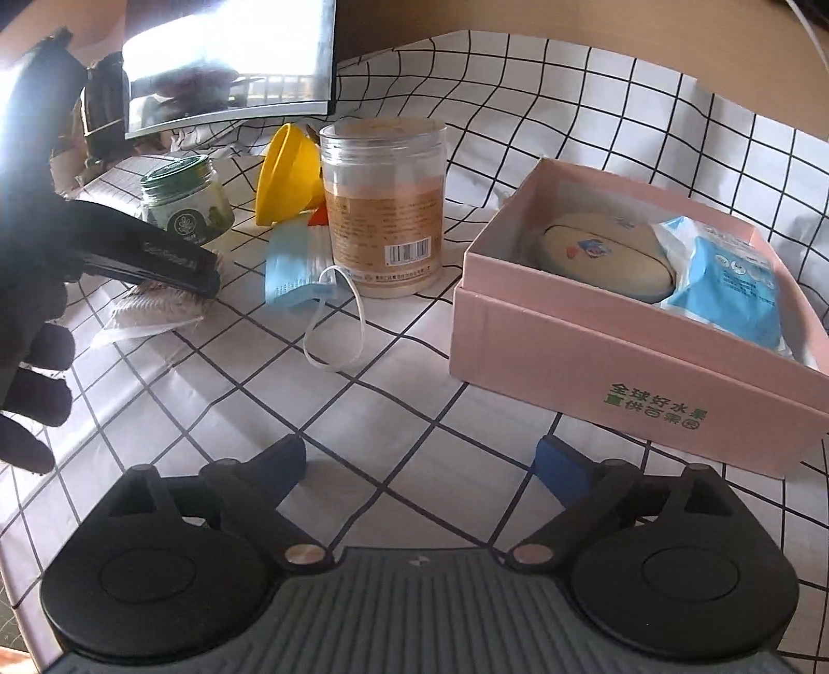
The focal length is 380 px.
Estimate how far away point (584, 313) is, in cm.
12.4
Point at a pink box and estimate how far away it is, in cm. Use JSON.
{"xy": [539, 338], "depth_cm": 13.8}
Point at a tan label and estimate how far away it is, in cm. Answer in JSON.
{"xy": [387, 242], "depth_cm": 20.2}
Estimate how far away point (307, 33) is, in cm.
27.9
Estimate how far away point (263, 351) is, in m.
0.193
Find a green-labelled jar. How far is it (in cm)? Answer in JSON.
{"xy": [185, 199], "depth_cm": 23.7}
